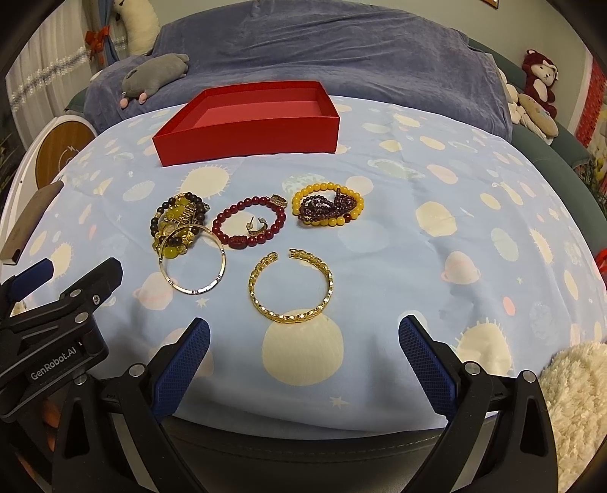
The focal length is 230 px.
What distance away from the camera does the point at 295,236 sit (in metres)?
0.195

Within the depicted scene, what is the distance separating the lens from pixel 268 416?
113 mm

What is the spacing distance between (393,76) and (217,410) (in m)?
1.334

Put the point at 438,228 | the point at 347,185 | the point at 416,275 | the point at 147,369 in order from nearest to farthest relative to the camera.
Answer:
the point at 147,369, the point at 416,275, the point at 438,228, the point at 347,185

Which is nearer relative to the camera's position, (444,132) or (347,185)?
(347,185)

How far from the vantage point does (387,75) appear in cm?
85.6

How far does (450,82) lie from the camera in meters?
0.815

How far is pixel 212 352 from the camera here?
136 millimetres

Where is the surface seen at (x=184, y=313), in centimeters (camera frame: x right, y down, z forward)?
(-8.7, 4.2, 15.1)

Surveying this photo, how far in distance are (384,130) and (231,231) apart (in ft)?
1.007

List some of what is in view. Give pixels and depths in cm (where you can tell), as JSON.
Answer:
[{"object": "empty red box", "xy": [250, 132], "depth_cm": 24.6}, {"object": "yellow bead bracelet", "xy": [320, 187]}, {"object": "dark red bead bracelet", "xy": [227, 217]}, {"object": "watch", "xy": [178, 217], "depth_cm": 19.6}, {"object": "thin gold bangle", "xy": [220, 261]}, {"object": "gold open cuff", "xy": [291, 310], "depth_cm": 15.6}]

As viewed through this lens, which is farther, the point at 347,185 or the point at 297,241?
the point at 347,185

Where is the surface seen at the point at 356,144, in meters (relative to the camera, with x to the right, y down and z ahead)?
(0.073, -0.157, 0.299)

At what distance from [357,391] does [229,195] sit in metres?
0.209

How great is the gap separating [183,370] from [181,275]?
110mm

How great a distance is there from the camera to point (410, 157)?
0.286m

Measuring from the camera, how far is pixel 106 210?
8.62 inches

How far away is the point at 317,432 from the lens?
0.108m
